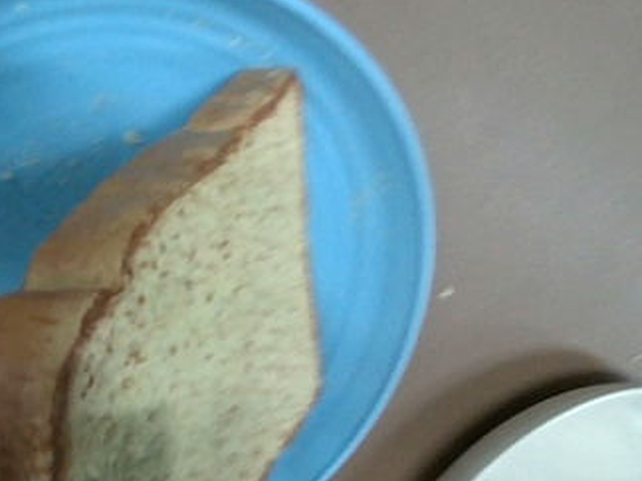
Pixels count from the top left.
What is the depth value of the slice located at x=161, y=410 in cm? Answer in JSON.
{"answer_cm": 15.3}
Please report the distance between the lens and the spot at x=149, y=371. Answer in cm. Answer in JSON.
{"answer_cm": 14.7}
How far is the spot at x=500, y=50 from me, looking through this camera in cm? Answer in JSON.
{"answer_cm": 27.6}
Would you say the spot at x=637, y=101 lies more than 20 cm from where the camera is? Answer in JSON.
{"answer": true}
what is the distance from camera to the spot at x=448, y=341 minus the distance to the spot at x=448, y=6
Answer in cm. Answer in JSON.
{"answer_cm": 6.2}
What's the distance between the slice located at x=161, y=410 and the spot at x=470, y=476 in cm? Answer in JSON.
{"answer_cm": 20.7}
